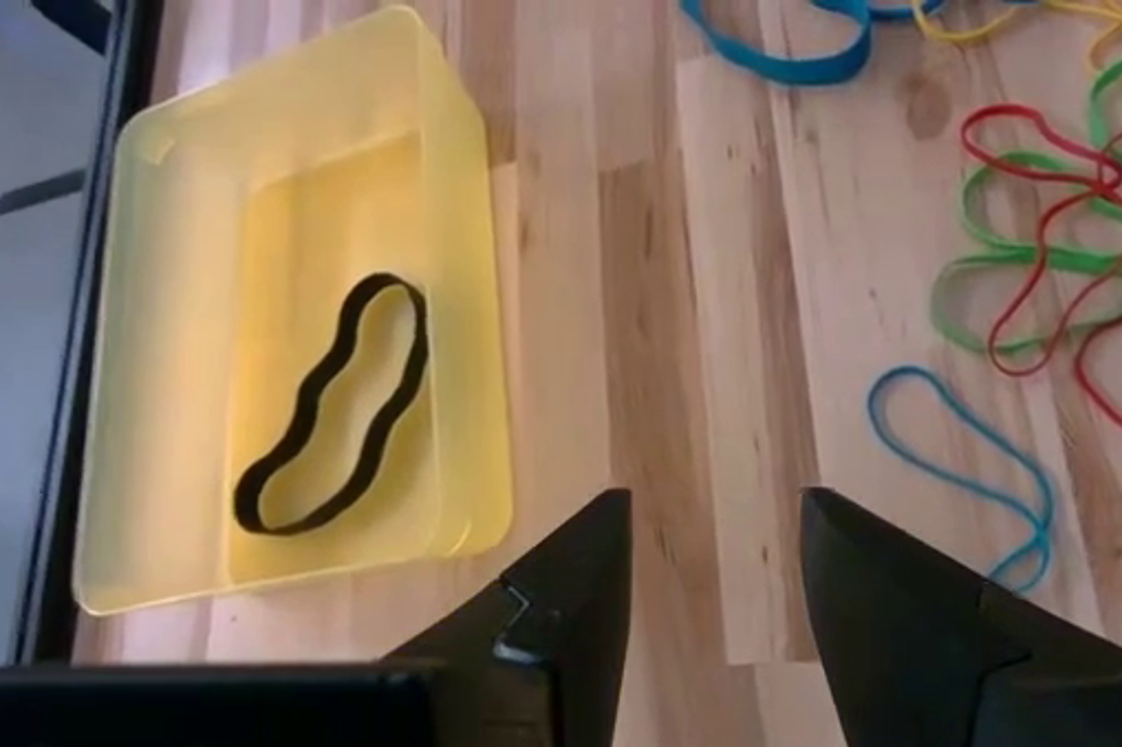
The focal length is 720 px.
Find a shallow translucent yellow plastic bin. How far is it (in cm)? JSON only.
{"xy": [303, 172], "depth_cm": 41.2}
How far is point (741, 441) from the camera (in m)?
0.299
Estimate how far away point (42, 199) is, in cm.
207.3
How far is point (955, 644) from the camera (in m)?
0.063
